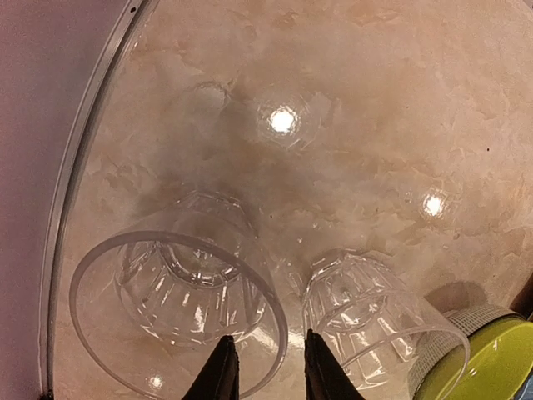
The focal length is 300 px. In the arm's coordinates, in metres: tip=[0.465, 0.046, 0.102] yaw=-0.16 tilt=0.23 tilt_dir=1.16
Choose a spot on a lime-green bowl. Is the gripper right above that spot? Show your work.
Lime-green bowl: at (500, 350)
Spot straight below the gripper: (261, 248)
Error right in the image ≈ 0.197 m
Error up in the image ≈ -0.096 m
Image right, in the arm's axes = (cos(yaw), sin(yaw)) = (cos(-0.16), sin(-0.16)) = (0.987, -0.159)
Image up, in the arm's axes = (-sin(yaw), cos(yaw)) = (0.159, 0.987)
Move = error right × image right + error up × image up = 0.197 × (0.987, -0.159) + (-0.096) × (0.159, 0.987) = (0.179, -0.126) m
New position = tip + move = (0.465, 0.046) + (0.179, -0.126) = (0.644, -0.080) m
Distance to move = √(0.179² + (-0.126)²) = 0.219 m
Lined up (within 0.02 m)? 0.219 ≥ 0.02, so no
